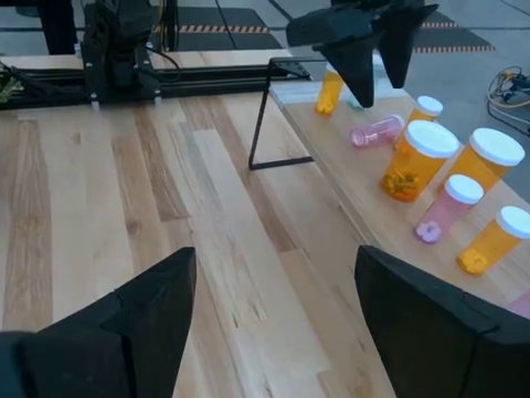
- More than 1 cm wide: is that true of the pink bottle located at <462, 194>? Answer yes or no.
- Yes.
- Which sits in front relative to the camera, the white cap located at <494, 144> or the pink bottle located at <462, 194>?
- The pink bottle.
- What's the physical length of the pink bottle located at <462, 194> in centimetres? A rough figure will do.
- ~7 cm.
